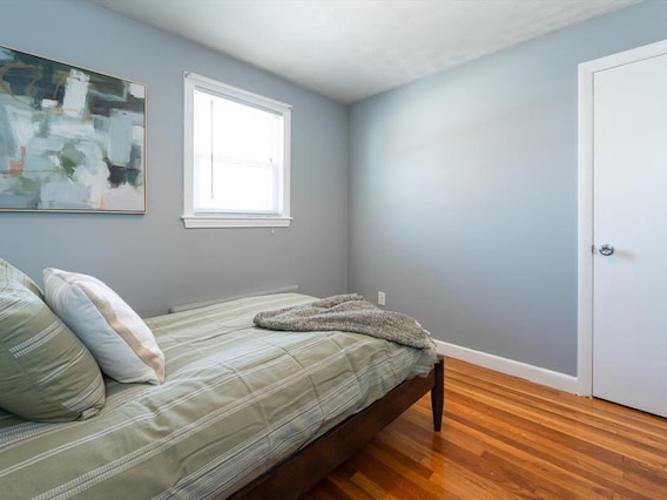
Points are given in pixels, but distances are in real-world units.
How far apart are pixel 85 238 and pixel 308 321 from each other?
1.45 m

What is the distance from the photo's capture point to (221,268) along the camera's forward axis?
2.63 m

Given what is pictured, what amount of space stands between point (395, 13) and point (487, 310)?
87.5 inches

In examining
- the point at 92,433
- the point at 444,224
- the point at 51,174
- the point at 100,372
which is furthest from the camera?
the point at 444,224

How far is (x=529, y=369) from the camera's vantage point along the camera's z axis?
2477 millimetres

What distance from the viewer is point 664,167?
1.95 meters

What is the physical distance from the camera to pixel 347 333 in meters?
1.60

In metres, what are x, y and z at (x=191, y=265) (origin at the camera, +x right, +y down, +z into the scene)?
(-1.05, 0.12, 2.46)

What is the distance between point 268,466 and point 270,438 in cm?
10

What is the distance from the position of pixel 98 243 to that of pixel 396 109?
8.82ft

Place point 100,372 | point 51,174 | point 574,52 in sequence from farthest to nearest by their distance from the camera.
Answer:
1. point 574,52
2. point 51,174
3. point 100,372

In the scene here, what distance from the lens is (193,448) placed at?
900mm

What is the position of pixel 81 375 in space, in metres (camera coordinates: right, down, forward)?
(-0.73, 0.36, 0.96)

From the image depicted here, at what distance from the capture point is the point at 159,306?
2297 millimetres

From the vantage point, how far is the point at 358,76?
2.95 metres

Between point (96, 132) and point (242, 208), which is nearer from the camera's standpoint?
point (96, 132)

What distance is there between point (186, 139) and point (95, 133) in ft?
1.83

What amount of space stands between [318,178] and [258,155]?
26.1 inches

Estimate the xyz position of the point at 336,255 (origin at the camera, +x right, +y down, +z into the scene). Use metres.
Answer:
(0.03, 0.06, 3.58)

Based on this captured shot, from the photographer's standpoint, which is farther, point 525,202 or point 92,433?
point 525,202

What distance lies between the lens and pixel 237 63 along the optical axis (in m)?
2.66

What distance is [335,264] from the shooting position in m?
3.57

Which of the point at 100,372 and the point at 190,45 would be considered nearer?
the point at 100,372
